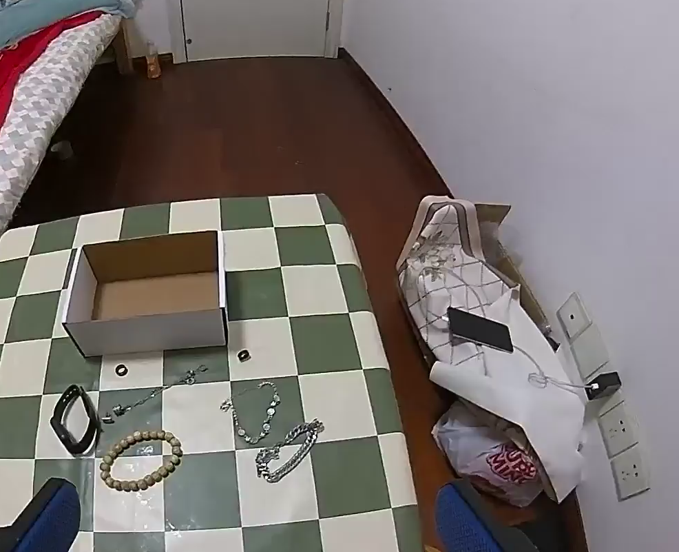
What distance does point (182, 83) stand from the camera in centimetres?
195.0

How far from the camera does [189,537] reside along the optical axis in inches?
12.99

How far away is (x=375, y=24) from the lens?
5.938ft

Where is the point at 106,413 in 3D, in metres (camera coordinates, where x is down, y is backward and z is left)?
(0.144, -0.396, 0.253)

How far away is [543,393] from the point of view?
0.741m

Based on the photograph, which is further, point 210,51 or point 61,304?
point 210,51

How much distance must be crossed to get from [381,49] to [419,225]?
1275mm

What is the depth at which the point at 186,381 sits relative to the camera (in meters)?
0.440

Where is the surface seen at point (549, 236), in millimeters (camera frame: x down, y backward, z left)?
(-118, -953, -515)

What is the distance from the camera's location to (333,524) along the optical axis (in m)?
0.367

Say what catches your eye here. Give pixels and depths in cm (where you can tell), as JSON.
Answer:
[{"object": "chunky silver chain", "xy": [290, 451]}, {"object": "phone", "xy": [481, 329], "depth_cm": 87.6}, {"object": "black band", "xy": [75, 418]}, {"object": "thin pendant chain", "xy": [191, 376]}, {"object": "green-and-white checked table", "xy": [316, 513], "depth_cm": 37.1}, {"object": "wooden bead bracelet", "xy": [142, 451]}]

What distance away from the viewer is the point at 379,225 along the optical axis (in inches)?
54.20

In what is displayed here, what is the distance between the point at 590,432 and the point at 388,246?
2.591 ft

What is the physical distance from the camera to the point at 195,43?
2086 mm

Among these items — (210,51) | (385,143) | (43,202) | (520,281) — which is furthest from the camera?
(210,51)

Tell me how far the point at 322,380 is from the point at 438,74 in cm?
129.9

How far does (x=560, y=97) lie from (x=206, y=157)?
3.919ft

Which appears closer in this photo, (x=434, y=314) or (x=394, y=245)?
(x=434, y=314)
